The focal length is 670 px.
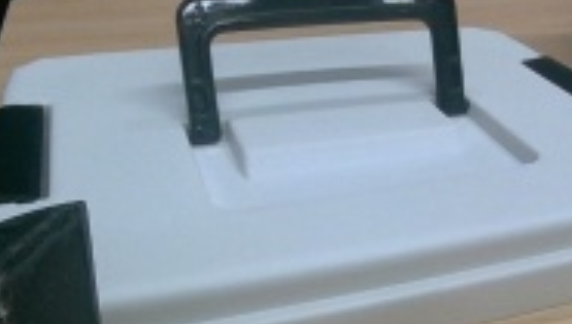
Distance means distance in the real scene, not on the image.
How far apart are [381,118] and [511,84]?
6.7cm

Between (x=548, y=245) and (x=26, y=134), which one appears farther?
(x=26, y=134)

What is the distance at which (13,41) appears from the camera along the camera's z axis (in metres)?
0.407

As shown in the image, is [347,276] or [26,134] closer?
[347,276]

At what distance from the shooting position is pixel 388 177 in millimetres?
221

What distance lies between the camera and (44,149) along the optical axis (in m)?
0.229

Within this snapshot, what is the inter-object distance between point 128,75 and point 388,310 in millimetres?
159

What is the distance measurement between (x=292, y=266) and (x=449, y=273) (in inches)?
1.81

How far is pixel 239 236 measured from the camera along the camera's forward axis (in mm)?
183

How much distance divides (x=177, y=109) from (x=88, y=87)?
0.043 m

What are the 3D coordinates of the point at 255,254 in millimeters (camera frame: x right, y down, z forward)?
(-8, 24, 175)

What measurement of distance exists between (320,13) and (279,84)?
4.3 cm

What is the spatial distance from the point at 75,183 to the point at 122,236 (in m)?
0.034

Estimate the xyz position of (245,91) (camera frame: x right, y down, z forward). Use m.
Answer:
(-0.015, -0.027, 0.269)

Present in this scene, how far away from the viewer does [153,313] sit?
16.5 centimetres

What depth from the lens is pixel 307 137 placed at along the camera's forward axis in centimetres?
23.5

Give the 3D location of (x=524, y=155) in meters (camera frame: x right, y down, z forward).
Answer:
(0.083, -0.002, 0.227)

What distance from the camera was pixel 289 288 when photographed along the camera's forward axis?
172mm

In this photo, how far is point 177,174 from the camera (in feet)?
0.701

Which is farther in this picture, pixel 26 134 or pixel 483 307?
pixel 26 134

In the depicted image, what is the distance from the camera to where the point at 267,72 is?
0.287 metres
